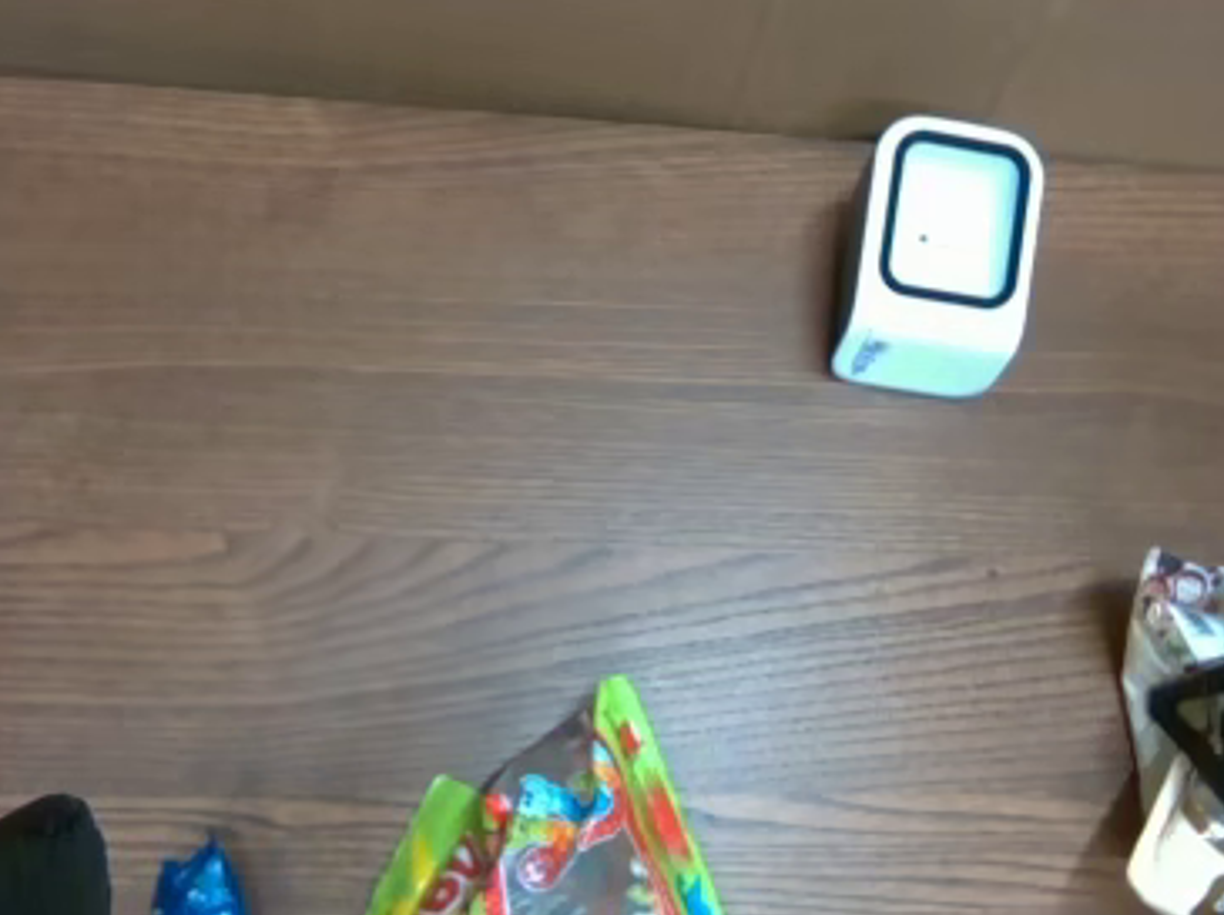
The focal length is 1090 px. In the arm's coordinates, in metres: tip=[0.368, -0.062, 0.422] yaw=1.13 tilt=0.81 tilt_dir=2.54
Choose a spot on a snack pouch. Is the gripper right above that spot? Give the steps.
Snack pouch: at (544, 906)
Spot straight below the gripper: (508, 863)
Offset right in the picture ~ 0.016 m
Offset up in the picture ~ -0.017 m
Picture right, in the arm's axes = (cos(yaw), sin(yaw)) = (cos(1.13), sin(1.13)) = (0.427, 0.904)
Picture up, in the arm's axes = (-sin(yaw), cos(yaw)) = (-0.904, 0.427)
Move = offset right * picture right + offset up * picture up = 0.016 * (0.427, 0.904) + (-0.017) * (-0.904, 0.427) = (0.022, 0.007) m
Target = tip + move = (0.368, -0.062) + (0.022, 0.007) = (0.390, -0.055) m
Distance to move = sqrt(0.022**2 + 0.007**2) = 0.023 m
Lined up (within 0.02 m)? 0.023 >= 0.02, so no
